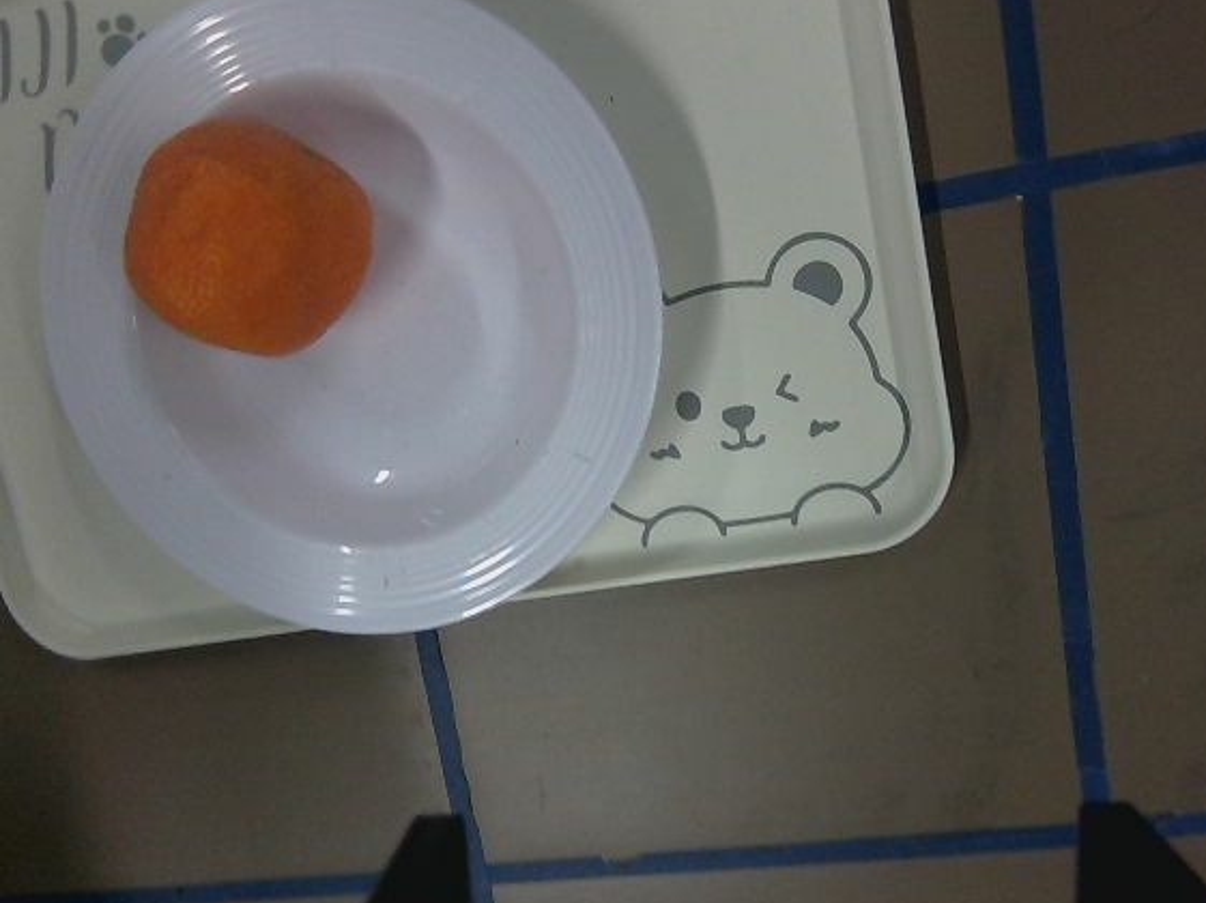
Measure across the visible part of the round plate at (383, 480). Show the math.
True span ≈ 22.7 cm
Opposite edges: (44, 301), (658, 301)
Span in the image = 658 − 44 = 614 px
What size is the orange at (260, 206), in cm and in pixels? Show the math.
True span ≈ 7.2 cm
Opposite edges: (207, 340), (289, 134)
Span in the image = √((289 − 207)² + (340 − 134)²) = 222 px
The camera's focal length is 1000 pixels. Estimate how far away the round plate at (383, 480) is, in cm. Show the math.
Depth = focal length × true span ÷ span in the image = 1000 × 22.7 ÷ 614 = 37.0 cm
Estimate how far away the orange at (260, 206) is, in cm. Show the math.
Depth = focal length × true span ÷ span in the image = 1000 × 7.2 ÷ 222 = 32.4 cm
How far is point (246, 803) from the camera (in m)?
0.414
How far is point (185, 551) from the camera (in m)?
0.375
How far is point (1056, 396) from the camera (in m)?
0.339
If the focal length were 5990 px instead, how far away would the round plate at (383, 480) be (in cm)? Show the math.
Depth = focal length × true span ÷ span in the image = 5990 × 22.7 ÷ 614 = 221.5 cm
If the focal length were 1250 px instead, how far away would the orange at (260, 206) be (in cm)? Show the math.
Depth = focal length × true span ÷ span in the image = 1250 × 7.2 ÷ 222 = 40.5 cm
